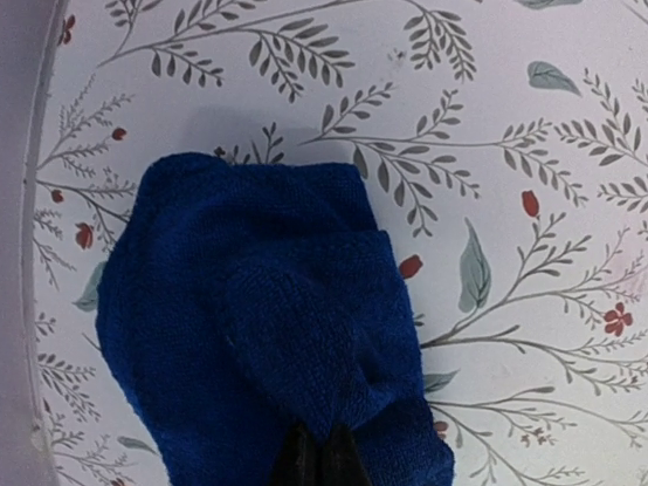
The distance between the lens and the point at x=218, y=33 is 0.138 metres.
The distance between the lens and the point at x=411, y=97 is 0.132 metres.
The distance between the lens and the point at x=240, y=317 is 0.097 metres.
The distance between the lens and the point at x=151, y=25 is 0.141 metres.
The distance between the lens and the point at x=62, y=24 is 0.146 metres.
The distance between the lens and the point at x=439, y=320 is 0.140 metres.
